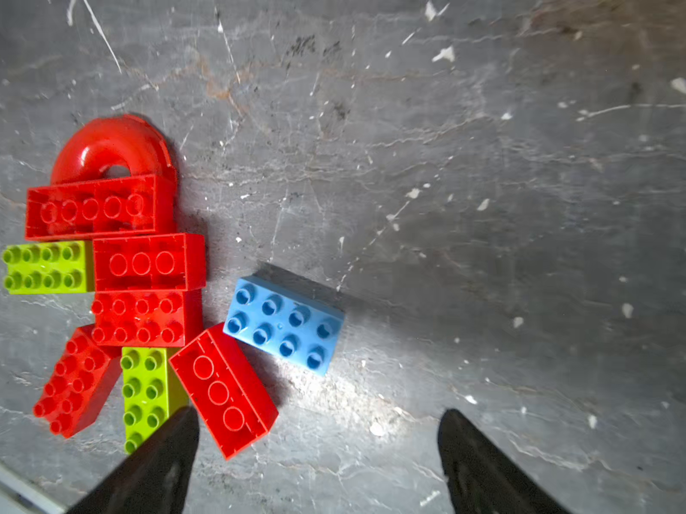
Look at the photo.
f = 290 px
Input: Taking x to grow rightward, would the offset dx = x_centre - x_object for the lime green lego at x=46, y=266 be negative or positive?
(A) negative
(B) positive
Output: B
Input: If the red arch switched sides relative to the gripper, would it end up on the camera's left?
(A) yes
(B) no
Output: B
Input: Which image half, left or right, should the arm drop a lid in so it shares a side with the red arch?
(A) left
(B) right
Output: A
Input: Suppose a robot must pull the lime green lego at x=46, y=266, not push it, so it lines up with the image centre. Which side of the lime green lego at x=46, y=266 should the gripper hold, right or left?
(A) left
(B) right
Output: B
